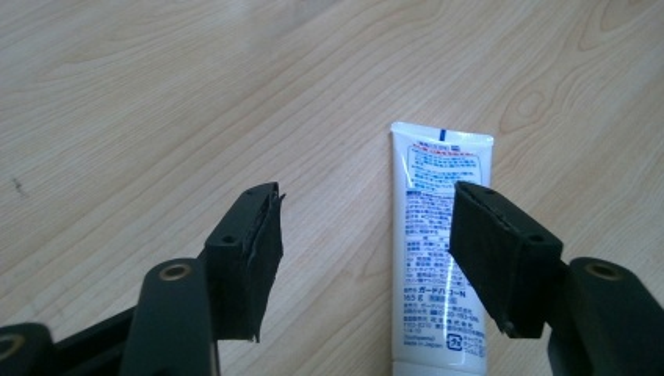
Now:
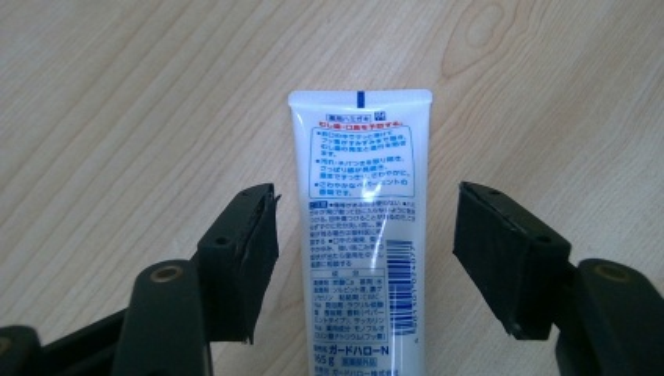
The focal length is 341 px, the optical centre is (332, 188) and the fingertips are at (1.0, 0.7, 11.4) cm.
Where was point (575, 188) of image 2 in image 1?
[598, 225]
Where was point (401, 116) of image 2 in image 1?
[471, 150]
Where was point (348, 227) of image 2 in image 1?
[436, 209]
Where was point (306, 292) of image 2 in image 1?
[398, 251]
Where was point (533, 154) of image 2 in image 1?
[565, 195]
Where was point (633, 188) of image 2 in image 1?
[643, 232]
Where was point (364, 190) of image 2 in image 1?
[446, 189]
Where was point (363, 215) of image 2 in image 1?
[446, 204]
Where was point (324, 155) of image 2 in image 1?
[417, 164]
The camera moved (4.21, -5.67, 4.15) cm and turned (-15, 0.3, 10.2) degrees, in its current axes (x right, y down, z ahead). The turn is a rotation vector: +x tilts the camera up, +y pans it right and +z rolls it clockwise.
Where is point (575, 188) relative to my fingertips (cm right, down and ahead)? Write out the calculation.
In image 1: (598, 225)
Lens distortion: small
Corrected for the turn = (598, 225) rotated by (15, -0.3, -10.2) degrees = (596, 87)
Parallax in y = 87 - 188 = -101 px
Pixels from centre = 87 - 188 = -101 px
Depth = (focal length * move down - pixels from centre * move ahead) / parallax = (341 * (-5.67) - (-101) * 4.15) / (-101) = (-1933.47 - (-419.15)) / (-101) = -1514.32 / (-101) = 15.0 cm
Right of the camera = (x - centre x) * depth / focal length = (575 - 332) * 15.0 / 341 = 10.7 cm
Down from the camera = (y - centre y) * depth / focal length = (188 - 188) * 15.0 / 341 = 0.0 cm
Offset = (right, down, depth) - fingertips = (10.7, 0.0, 15.0) - (1.0, 0.7, 11.4) = (9.7, -0.7, 3.6) cm
Between the fingers? no
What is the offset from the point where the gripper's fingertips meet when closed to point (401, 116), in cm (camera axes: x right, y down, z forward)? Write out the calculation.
In image 1: (471, 150)
Lens distortion: small
Corrected for the turn = (471, 150) rotated by (15, -0.3, -10.2) degrees = (462, 29)
Parallax in y = 29 - 116 = -87 px
Pixels from centre = 29 - 188 = -159 px
Depth = (focal length * move down - pixels from centre * move ahead) / parallax = (341 * (-5.67) - (-159) * 4.15) / (-87) = (-1933.47 - (-659.85)) / (-87) = -1273.62 / (-87) = 14.6 cm
Right of the camera = (x - centre x) * depth / focal length = (401 - 332) * 14.6 / 341 = 3.0 cm
Down from the camera = (y - centre y) * depth / focal length = (116 - 188) * 14.6 / 341 = -3.1 cm
Offset = (right, down, depth) - fingertips = (3.0, -3.1, 14.6) - (1.0, 0.7, 11.4) = (2.0, -3.8, 3.2) cm
Between the fingers? no
